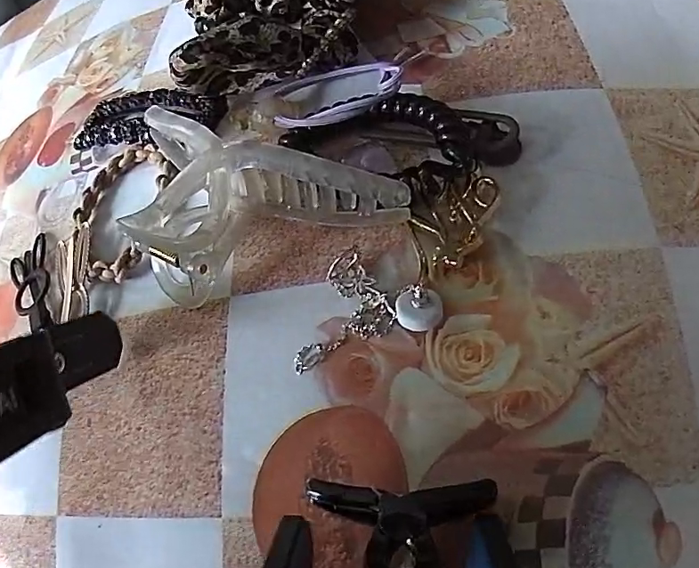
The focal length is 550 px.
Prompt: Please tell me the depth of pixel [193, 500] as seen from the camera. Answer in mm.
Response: The depth is 140 millimetres.

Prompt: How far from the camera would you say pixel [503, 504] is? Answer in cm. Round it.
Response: Looks like 12 centimetres.

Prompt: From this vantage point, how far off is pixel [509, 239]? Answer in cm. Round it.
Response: Roughly 15 centimetres.

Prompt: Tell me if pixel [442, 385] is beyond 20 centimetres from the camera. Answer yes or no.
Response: no

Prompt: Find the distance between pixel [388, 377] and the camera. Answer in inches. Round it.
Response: Depth: 6 inches.

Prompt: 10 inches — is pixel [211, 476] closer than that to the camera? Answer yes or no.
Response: yes

